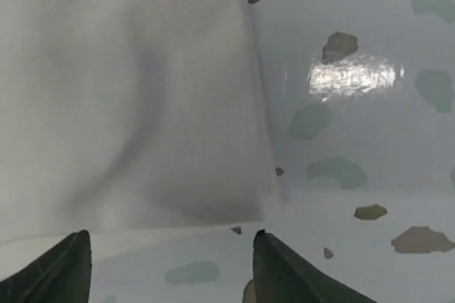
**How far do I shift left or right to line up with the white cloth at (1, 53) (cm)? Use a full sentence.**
Taken left-right from the claw, the white cloth at (1, 53) is located 5.1 cm to the left.

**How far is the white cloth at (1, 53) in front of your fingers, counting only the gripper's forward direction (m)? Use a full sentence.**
Ignoring sideways offset, the white cloth at (1, 53) is ahead of the fingertips along the gripper's pointing direction by 0.048 m.

